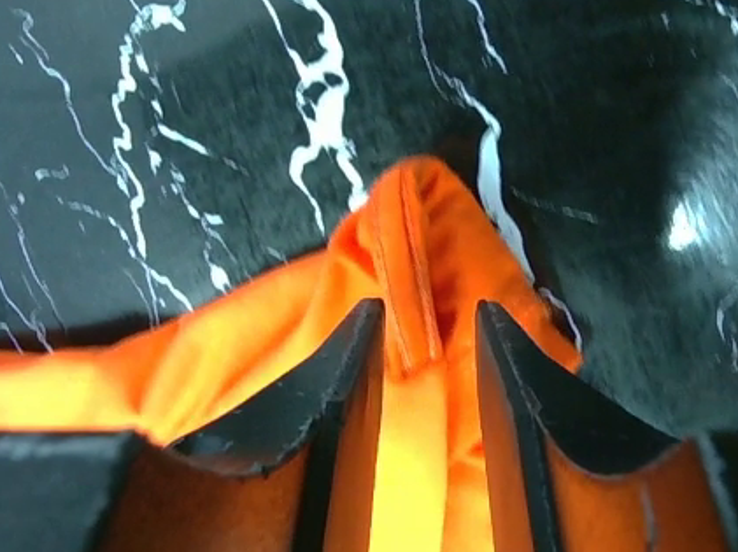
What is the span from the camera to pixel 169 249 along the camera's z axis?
0.741 ft

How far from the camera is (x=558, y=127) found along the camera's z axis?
0.172m

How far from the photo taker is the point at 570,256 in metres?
0.181

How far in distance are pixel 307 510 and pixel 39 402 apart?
0.699ft

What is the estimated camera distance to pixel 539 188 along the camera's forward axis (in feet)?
0.586

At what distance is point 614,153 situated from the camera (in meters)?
0.169

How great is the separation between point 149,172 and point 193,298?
0.139 ft

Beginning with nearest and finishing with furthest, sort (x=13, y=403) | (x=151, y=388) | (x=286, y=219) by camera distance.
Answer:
(x=286, y=219)
(x=151, y=388)
(x=13, y=403)

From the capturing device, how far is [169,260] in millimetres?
227

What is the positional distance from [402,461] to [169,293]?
3.80 inches

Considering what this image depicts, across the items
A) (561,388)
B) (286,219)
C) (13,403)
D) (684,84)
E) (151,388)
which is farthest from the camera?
(13,403)

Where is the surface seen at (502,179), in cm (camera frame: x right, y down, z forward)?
(3.6, -2.6, 18.1)

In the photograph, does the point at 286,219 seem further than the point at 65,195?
No

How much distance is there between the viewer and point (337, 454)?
81 millimetres

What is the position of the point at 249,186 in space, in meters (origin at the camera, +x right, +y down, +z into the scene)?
(-0.035, -0.027, 0.209)

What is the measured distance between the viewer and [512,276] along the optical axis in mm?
182

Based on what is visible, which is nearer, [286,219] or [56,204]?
[286,219]

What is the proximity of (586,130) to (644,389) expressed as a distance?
0.240 ft

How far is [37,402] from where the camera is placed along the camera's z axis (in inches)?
9.82

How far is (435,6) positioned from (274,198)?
73 millimetres

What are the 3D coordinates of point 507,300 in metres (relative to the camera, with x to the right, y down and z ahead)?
(0.037, 0.006, 0.181)

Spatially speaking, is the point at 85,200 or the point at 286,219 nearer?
the point at 286,219

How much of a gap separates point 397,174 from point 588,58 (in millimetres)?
57
